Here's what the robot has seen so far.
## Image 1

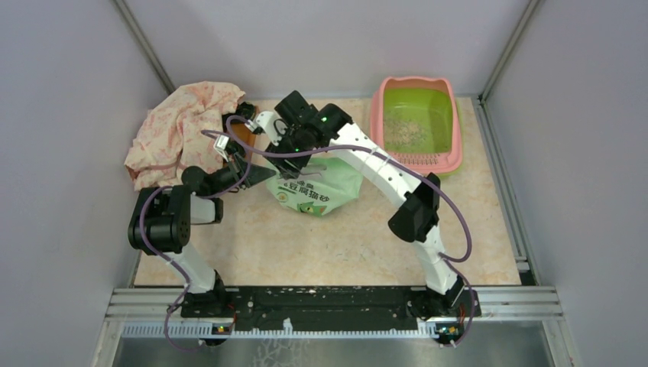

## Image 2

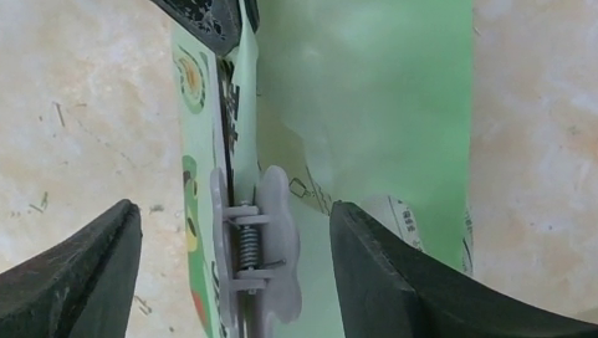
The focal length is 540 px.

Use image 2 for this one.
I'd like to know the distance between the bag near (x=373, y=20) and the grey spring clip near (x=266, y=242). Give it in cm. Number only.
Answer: 8.1
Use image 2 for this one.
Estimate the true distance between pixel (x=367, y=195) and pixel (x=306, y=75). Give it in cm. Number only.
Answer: 4.9
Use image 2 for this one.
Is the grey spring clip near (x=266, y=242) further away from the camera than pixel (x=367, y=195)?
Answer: No.
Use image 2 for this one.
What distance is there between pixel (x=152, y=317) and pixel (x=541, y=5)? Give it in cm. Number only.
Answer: 32.9
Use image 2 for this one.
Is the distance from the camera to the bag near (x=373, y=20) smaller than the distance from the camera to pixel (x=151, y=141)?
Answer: Yes.
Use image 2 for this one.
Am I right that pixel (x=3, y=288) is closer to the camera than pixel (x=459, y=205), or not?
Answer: Yes.
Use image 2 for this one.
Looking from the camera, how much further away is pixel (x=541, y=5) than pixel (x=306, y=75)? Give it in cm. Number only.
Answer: 14.1
